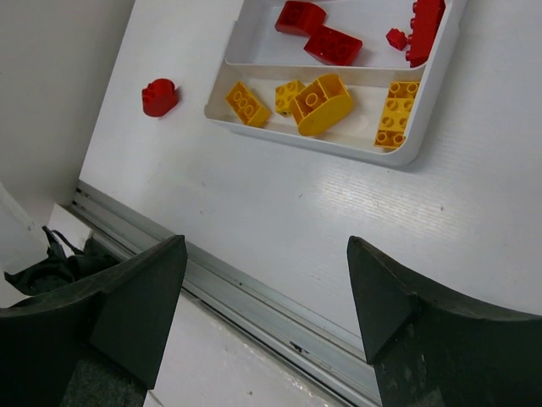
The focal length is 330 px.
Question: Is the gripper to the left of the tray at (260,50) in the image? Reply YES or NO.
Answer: NO

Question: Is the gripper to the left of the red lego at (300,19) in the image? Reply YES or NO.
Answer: YES

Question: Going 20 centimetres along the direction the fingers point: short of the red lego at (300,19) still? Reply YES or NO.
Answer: YES

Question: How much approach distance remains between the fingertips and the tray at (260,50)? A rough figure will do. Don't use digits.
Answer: thirty-six centimetres

